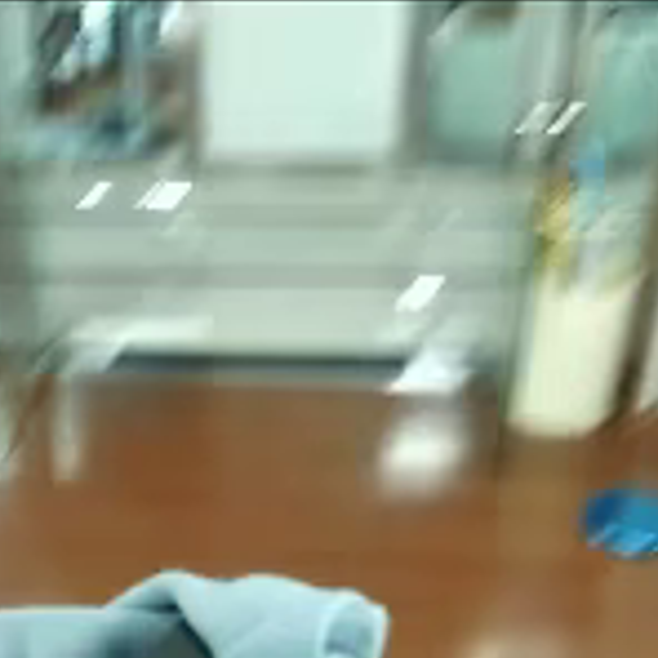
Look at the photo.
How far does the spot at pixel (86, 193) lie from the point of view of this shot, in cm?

Roughly 112.3 cm.

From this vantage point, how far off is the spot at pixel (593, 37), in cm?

Its depth is about 97.6 cm.

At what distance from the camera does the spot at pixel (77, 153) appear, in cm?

About 110.4 cm.

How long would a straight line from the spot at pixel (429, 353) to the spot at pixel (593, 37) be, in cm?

Roughly 37.9 cm in a straight line.

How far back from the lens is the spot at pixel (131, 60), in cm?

Depth: 105.9 cm.

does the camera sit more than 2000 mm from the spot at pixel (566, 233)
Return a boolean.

false

